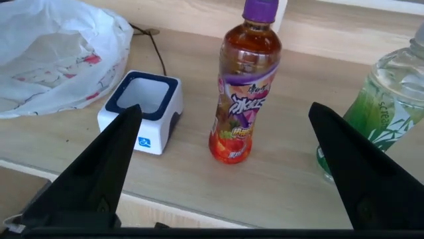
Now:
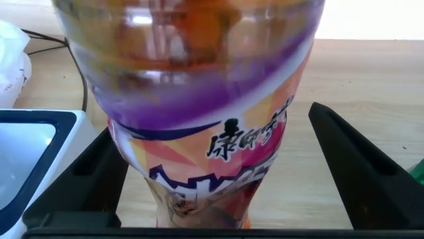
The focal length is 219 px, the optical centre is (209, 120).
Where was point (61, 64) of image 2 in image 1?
[144, 47]
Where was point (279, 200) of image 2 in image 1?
[268, 143]
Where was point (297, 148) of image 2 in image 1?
[285, 122]
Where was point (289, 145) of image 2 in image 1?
[282, 120]
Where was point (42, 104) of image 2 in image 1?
hidden
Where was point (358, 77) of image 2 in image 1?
[342, 89]
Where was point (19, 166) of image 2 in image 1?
[154, 99]
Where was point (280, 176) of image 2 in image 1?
[272, 133]
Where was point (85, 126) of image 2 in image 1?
[180, 87]
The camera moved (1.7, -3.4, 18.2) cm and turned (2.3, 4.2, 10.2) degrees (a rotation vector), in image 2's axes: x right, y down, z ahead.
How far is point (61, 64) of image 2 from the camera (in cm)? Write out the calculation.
Match in image 1: (144, 47)
Lens distortion: small
With the camera's turn undone = (144, 47) rotated by (-2.3, -4.2, -10.2) degrees = (116, 69)
Parallax in x = 116 - 61 = 55 px
Pixels from centre = 116 - 209 = -93 px
Depth = (focal length * move right - pixels from centre * move ahead) / parallax = (219 * 1.7 - (-93) * 18.2) / 55 = (372.3 - (-1692.6)) / 55 = 2064.9 / 55 = 37.5 cm
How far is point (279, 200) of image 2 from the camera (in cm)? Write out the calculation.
Match in image 1: (268, 143)
Lens distortion: small
With the camera's turn undone = (268, 143) rotated by (-2.3, -4.2, -10.2) degrees = (255, 142)
Parallax in y = 142 - 200 = -58 px
Pixels from centre = 142 - 120 = 22 px
Depth = (focal length * move down - pixels from centre * move ahead) / parallax = (219 * (-3.4) - 22 * 18.2) / (-58) = (-744.6 - 400.4) / (-58) = -1145 / (-58) = 19.7 cm
